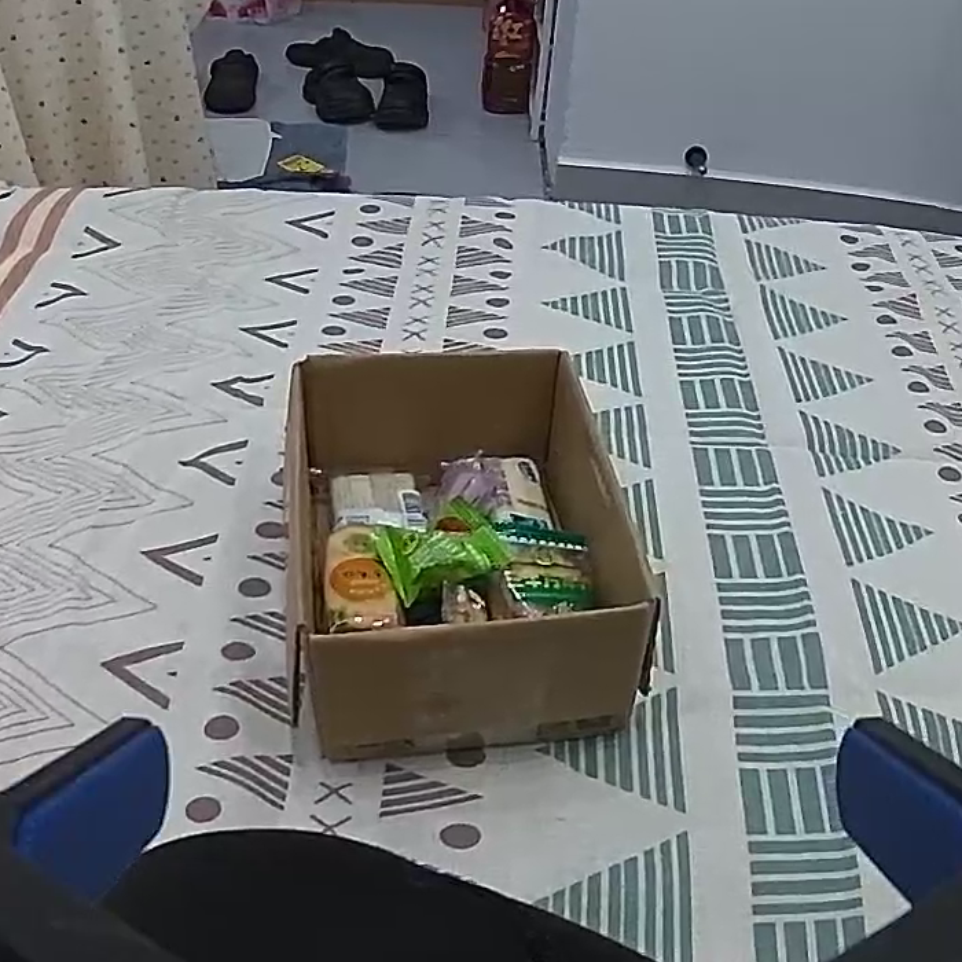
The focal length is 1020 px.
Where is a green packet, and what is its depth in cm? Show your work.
Location: (428, 561)
Edges: (385, 570), (490, 526)
Size in the image = √((490 − 385)² + (570 − 526)²) = 114 px
Real size ≈ 5.5 cm
Depth = focal length × real size / size in the image = 1020 × 5.5 / 114 = 49.2 cm
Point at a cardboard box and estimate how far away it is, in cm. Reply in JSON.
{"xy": [404, 691], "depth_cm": 43.0}
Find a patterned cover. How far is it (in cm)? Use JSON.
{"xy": [924, 487], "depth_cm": 65.3}
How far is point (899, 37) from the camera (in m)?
1.662
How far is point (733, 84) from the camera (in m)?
1.757
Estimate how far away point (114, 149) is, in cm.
102.3
